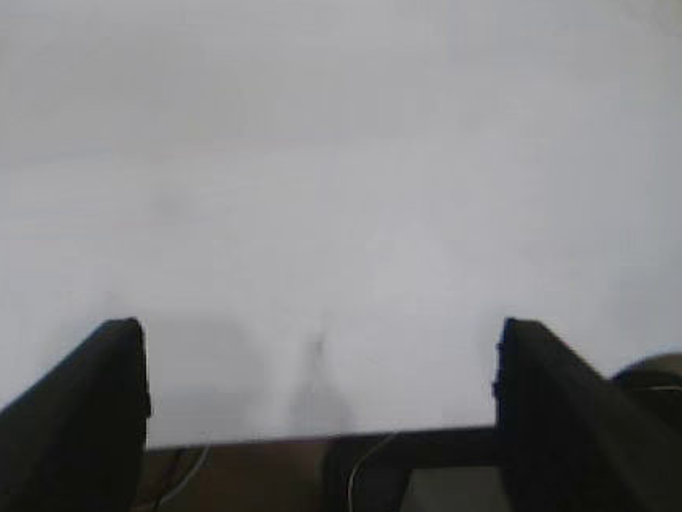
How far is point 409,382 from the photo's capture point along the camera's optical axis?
33.3 cm

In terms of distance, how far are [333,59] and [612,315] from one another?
0.157 meters

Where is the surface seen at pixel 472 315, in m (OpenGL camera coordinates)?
(0.053, -0.024, -0.337)

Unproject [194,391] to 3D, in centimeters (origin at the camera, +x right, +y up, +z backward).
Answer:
(-5.8, -5.3, -32.7)

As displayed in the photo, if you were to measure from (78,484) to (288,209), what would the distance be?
0.808ft

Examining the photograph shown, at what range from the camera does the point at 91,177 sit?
33.4cm

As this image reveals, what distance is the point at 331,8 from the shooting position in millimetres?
347

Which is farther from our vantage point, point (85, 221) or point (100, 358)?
point (85, 221)

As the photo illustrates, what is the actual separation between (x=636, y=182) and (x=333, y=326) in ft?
0.463

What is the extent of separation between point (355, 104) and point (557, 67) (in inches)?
3.49

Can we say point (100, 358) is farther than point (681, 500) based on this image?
Yes

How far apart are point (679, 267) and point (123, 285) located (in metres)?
0.227

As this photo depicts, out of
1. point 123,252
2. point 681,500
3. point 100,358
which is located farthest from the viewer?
point 123,252

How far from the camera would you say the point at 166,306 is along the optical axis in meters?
0.330

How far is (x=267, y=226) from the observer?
13.22 inches

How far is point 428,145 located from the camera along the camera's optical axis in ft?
1.127

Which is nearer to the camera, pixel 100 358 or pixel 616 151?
pixel 100 358

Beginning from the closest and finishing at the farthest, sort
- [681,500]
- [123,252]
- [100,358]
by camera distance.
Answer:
[681,500]
[100,358]
[123,252]

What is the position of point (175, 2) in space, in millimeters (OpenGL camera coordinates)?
(-71, 108, -344)

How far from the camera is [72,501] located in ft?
0.306

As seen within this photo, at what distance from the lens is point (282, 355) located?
33.1 cm

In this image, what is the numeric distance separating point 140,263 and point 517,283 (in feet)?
0.503

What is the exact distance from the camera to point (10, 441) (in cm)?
8.7
